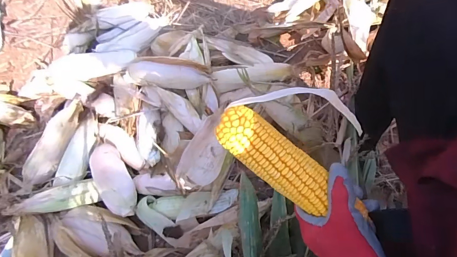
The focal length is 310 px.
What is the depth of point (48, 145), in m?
0.739
